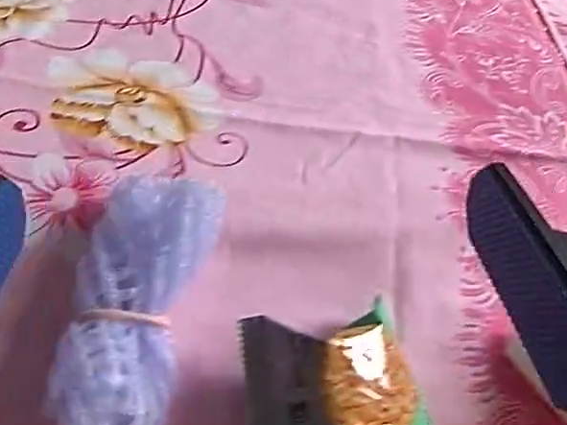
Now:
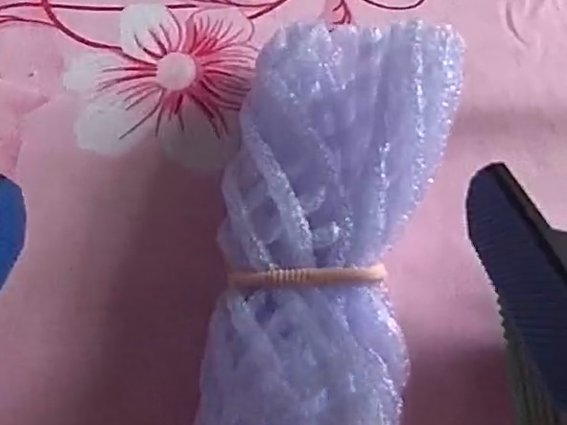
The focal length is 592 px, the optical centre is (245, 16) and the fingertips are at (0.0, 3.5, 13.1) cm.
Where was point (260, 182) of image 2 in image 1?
[95, 262]
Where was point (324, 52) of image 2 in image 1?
[147, 193]
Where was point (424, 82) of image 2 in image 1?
[192, 214]
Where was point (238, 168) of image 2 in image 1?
[87, 255]
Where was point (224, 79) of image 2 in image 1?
[94, 205]
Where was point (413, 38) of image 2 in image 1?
[189, 189]
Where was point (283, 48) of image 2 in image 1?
[123, 189]
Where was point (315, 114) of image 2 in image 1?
[135, 229]
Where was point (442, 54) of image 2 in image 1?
[206, 198]
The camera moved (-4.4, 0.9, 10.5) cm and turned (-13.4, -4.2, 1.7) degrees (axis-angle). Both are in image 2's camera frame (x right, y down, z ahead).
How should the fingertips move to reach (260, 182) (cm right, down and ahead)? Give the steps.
Match in image 1: (95, 262)
Lens distortion: too large to triangulate
Depth by eye ~ 13.0 cm
Right of the camera = (x - centre x) * depth / focal length = (260 - 245) * 13.0 / 592 = 0.3 cm
Down from the camera = (y - centre y) * depth / focal length = (182 - 16) * 13.0 / 592 = 3.6 cm
Offset = (right, down, depth) - fingertips = (0.3, 3.6, 13.0) - (0.0, 3.5, 13.1) = (0.3, 0.1, -0.1) cm
Between the fingers? yes
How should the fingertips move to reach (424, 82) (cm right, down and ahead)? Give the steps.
Match in image 1: (192, 214)
Lens distortion: small
Corrected for the turn = (192, 214) rotated by (13.4, 4.2, -1.7) degrees = (241, 69)
Disparity in x = 241 - 424 = -183 px
Pixels from centre = 241 - 245 = -4 px
Depth = (focal length * move right - pixels from centre * move ahead) / disparity = (592 * (-4.4) - (-4) * 10.5) / (-183) = (-2604.8 - (-42)) / (-183) = -2562.8 / (-183) = 14.0 cm
Right of the camera ~ 4.4 cm
Down from the camera ~ 1.6 cm
Offset = (right, down, depth) - fingertips = (4.4, 1.6, 14.0) - (0.0, 3.5, 13.1) = (4.4, -1.9, 0.9) cm
Between the fingers? maybe
